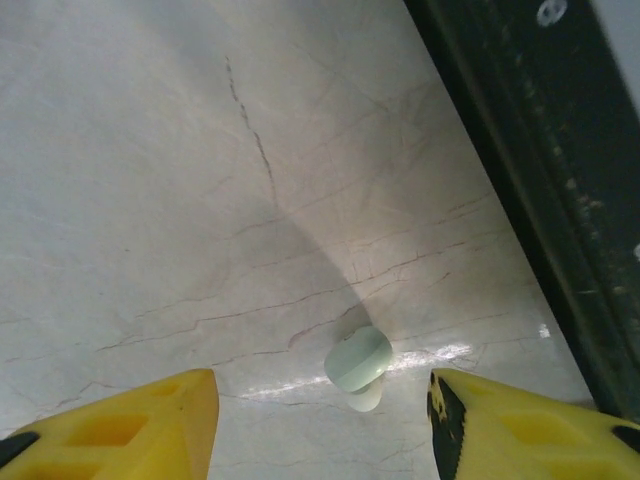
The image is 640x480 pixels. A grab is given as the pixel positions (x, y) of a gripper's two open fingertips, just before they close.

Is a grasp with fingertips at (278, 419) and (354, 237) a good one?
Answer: No

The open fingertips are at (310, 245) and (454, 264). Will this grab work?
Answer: No

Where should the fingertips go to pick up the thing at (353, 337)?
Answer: [[296, 343], [423, 378]]

